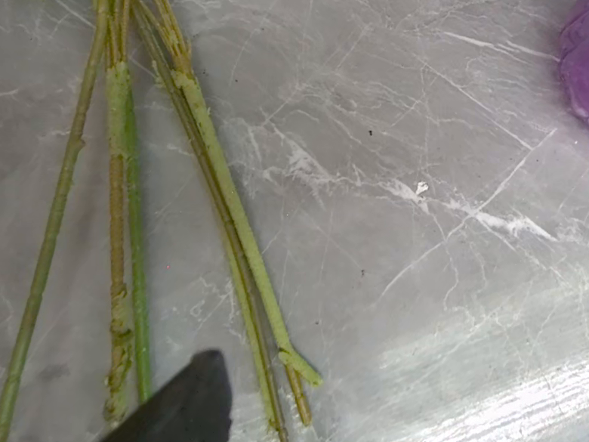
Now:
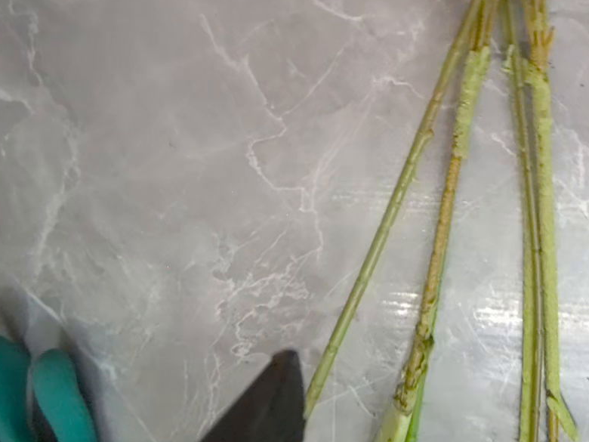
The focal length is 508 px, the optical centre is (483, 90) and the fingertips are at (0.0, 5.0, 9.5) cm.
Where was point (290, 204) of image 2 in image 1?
out of view
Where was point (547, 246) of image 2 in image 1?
[238, 215]
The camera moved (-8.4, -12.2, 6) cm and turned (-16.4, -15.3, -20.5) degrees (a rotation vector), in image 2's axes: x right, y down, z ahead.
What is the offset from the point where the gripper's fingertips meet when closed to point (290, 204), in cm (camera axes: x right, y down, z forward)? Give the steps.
Match in image 1: out of view, so can't triangulate
Depth ≈ 24.5 cm
Right of the camera ≈ -9.3 cm
Down from the camera ≈ 5.2 cm
Offset = (right, down, depth) − fingertips = (-9.3, 5.2, 24.5) − (0.0, 5.0, 9.5) = (-9.3, 0.2, 15.0) cm
Between the fingers? no
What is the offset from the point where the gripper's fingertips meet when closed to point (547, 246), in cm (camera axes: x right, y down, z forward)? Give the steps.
Match in image 1: (238, 215)
Lens distortion: small
Without the rotation = (238, 215) rotated by (16.4, 15.3, 20.5) degrees = (388, 3)
Disparity in y = 3 − 246 = -243 px
Pixels from centre = 3 − 90 = -87 px
Depth = (focal length × move down − pixels from centre × move ahead) / disparity = (508 × (-12.2) − (-87) × 6) / (-243) = (-6197.6 − (-522)) / (-243) = -5675.6 / (-243) = 23.4 cm
Right of the camera ≈ 3.0 cm
Down from the camera ≈ 6.8 cm
Offset = (right, down, depth) − fingertips = (3.0, 6.8, 23.4) − (0.0, 5.0, 9.5) = (3.0, 1.8, 13.9) cm
Between the fingers? no
